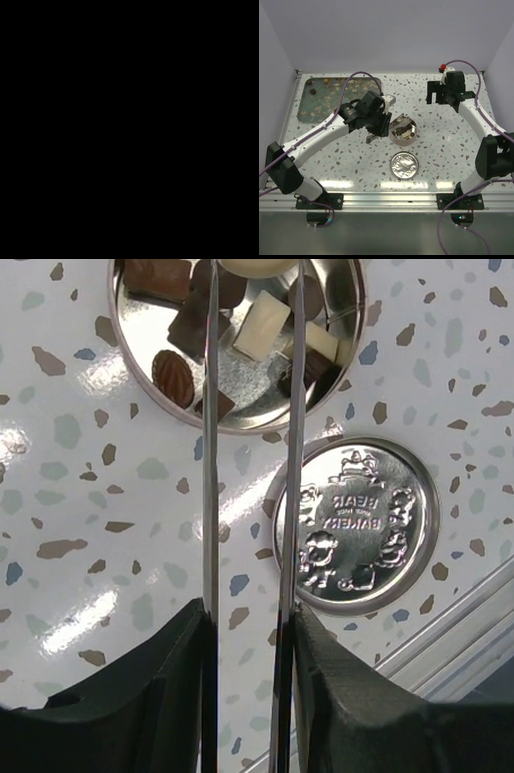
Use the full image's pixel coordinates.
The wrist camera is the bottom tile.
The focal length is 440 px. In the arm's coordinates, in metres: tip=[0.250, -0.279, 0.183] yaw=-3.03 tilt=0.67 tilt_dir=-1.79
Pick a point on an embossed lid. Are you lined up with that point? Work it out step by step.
Embossed lid: at (357, 525)
Spot straight below the gripper: (197, 519)
Offset right in the image: about 0.122 m
Offset up in the image: about -0.010 m
Image right, in the arm's axes = (cos(yaw), sin(yaw)) = (cos(-3.03), sin(-3.03)) = (-0.994, -0.111)
Image up, in the arm's axes = (-sin(yaw), cos(yaw)) = (0.111, -0.994)
Move = offset right * image right + offset up * image up = 0.122 * (-0.994, -0.111) + (-0.010) * (0.111, -0.994) = (-0.122, -0.004) m
New position = tip + move = (0.250, -0.279) + (-0.122, -0.004) = (0.128, -0.283) m
Distance to move = sqrt((-0.122)^2 + (-0.004)^2) = 0.122 m
Lined up (within 0.02 m)? 0.122 >= 0.02, so no
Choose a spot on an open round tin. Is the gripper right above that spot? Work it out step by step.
Open round tin: at (136, 373)
Spot straight below the gripper: (197, 519)
Offset right in the image: about -0.034 m
Offset up in the image: about 0.089 m
Image right, in the arm's axes = (cos(yaw), sin(yaw)) = (cos(-3.03), sin(-3.03)) = (-0.994, -0.111)
Image up, in the arm's axes = (-sin(yaw), cos(yaw)) = (0.111, -0.994)
Move = offset right * image right + offset up * image up = -0.034 * (-0.994, -0.111) + 0.089 * (0.111, -0.994) = (0.044, -0.085) m
New position = tip + move = (0.250, -0.279) + (0.044, -0.085) = (0.294, -0.364) m
Distance to move = sqrt(0.044^2 + (-0.085)^2) = 0.096 m
Lined up (within 0.02 m)? 0.096 >= 0.02, so no
